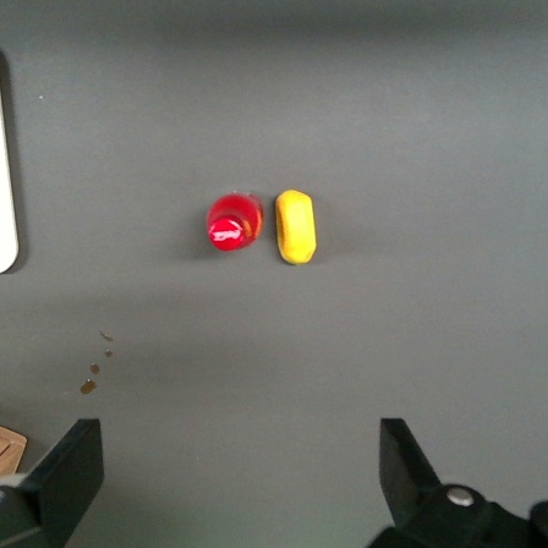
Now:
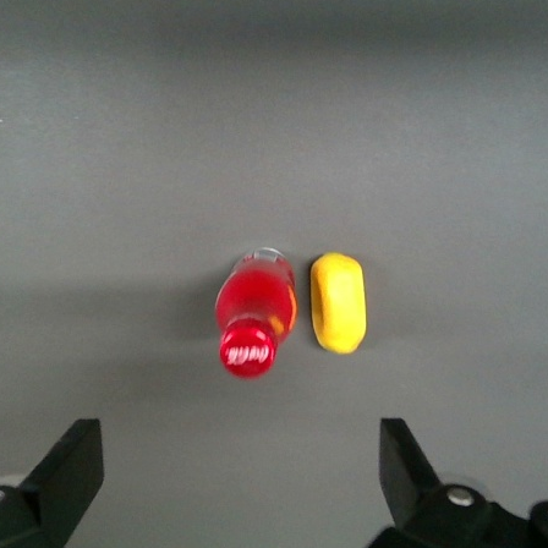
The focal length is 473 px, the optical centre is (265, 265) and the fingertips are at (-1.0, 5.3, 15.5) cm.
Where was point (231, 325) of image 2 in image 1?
[216, 218]
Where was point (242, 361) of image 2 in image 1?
[223, 238]
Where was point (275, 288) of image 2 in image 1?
[247, 206]
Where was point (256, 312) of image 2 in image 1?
[233, 212]
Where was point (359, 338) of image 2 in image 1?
[310, 251]
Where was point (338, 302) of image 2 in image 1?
[293, 224]
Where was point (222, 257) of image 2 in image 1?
[209, 197]
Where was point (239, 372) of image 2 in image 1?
[221, 247]
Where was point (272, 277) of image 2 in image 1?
[245, 201]
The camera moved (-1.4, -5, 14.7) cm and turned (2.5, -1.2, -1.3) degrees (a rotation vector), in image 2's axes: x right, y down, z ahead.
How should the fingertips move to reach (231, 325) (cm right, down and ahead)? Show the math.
Match in image 1: (216, 218)
Lens distortion: small
Corrected for the turn = (216, 218) rotated by (-2.5, 1.2, 1.3) degrees = (227, 238)
Shift in y = 238 - 325 = -87 px
Pixels from centre = 238 - 265 = -27 px
Depth = (focal length * move down - pixels from centre * move ahead) / shift = (473 * (-5) - (-27) * 14.7) / (-87) = (-2365 - (-396.9)) / (-87) = -1968.1 / (-87) = 22.6 cm
Right of the camera = (x - centre x) * depth / focal length = (231 - 265) * 22.6 / 473 = -1.6 cm
Down from the camera = (y - centre y) * depth / focal length = (325 - 265) * 22.6 / 473 = 2.9 cm
From the fingertips = (right, down, depth) - fingertips = (-1.6, 2.9, 22.6) - (-1.0, 5.3, 15.5) = (-0.6, -2.4, 7.1) cm
Would the fingertips close on that exact spot? no
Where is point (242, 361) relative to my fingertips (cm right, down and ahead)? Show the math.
Match in image 1: (223, 238)
Lens distortion: small
Corrected for the turn = (223, 238) rotated by (-2.5, 1.2, 1.3) degrees = (233, 258)
Shift in y = 258 - 361 = -103 px
Pixels from centre = 258 - 265 = -7 px
Depth = (focal length * move down - pixels from centre * move ahead) / shift = (473 * (-5) - (-7) * 14.7) / (-103) = (-2365 - (-102.9)) / (-103) = -2262.1 / (-103) = 22.0 cm
Right of the camera = (x - centre x) * depth / focal length = (242 - 265) * 22.0 / 473 = -1.1 cm
Down from the camera = (y - centre y) * depth / focal length = (361 - 265) * 22.0 / 473 = 4.5 cm
From the fingertips = (right, down, depth) - fingertips = (-1.1, 4.5, 22.0) - (-1.0, 5.3, 15.5) = (-0.1, -0.8, 6.5) cm
Would the fingertips close on that exact spot? no
